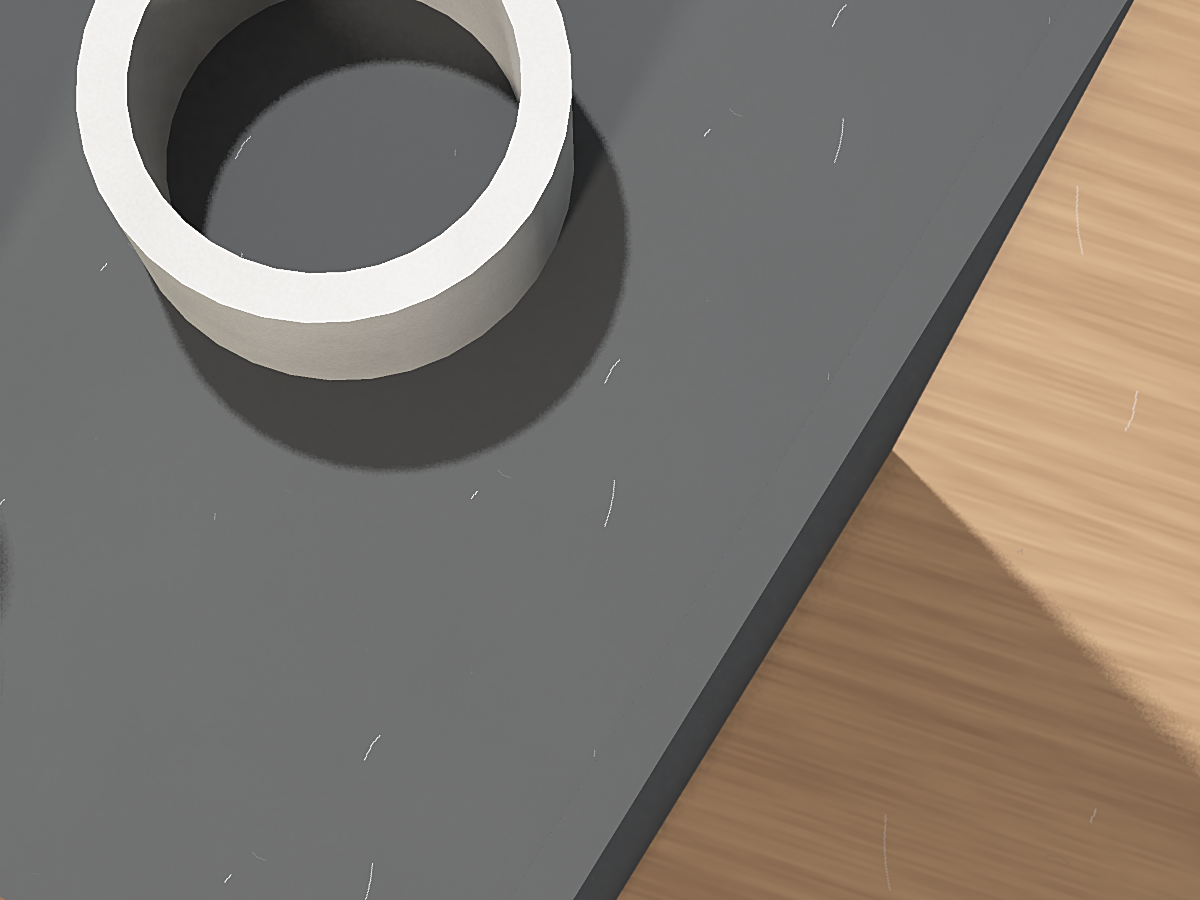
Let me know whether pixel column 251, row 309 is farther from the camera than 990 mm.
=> no
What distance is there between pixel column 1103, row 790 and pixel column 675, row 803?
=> Pixel column 1103, row 790 and pixel column 675, row 803 are 178 mm apart.
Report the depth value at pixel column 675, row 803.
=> The depth of pixel column 675, row 803 is 1106 mm.
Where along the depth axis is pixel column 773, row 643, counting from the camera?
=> The camera is separated from pixel column 773, row 643 by 1118 mm.
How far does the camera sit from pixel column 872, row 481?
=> The range from the camera to pixel column 872, row 481 is 1124 mm.
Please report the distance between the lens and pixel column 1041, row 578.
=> From the look of it, pixel column 1041, row 578 is 1125 mm from the camera.
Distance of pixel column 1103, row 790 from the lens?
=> The depth of pixel column 1103, row 790 is 1107 mm.
